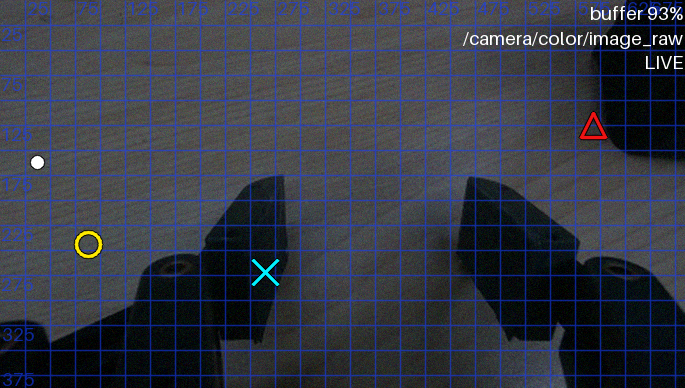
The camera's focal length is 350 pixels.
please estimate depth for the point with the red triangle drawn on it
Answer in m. 0.129 m
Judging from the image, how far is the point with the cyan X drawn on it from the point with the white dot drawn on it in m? 0.104 m
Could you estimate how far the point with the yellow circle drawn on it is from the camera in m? 0.108 m
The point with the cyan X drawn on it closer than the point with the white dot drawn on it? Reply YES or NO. YES
